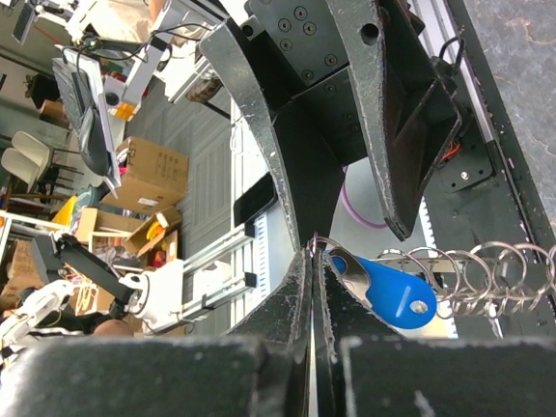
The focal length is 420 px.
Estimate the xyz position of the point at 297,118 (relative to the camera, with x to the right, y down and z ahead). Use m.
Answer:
(0.011, -0.046, 0.212)

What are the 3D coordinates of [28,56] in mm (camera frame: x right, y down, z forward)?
(-2793, -1716, 4949)

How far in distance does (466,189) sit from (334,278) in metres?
0.484

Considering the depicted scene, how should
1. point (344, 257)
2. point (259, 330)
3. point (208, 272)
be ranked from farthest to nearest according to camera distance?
point (208, 272) > point (344, 257) > point (259, 330)

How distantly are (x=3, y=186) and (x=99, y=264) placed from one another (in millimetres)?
4853

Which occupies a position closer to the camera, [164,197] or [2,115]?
[164,197]

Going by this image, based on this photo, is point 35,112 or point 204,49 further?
point 35,112

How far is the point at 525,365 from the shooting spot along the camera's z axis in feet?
0.101

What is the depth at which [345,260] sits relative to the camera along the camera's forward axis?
5.85 inches

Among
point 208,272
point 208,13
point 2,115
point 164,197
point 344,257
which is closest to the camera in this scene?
point 344,257

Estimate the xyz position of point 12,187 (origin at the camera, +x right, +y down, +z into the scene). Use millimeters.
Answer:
(-2945, -231, 4913)

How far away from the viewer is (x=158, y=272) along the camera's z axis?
1031 millimetres

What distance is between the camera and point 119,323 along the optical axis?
40.14 inches

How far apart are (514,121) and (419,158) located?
16.49 inches

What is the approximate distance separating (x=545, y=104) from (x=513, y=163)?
0.081m

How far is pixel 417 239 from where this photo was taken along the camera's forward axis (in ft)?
1.871

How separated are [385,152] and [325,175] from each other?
0.060 metres

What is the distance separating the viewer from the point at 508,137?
511mm

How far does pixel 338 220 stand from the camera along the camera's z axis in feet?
2.313

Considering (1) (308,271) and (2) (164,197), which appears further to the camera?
(2) (164,197)

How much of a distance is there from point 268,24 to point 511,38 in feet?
1.635

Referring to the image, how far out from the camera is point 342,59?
0.200 meters

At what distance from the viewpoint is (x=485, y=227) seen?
1.633 feet
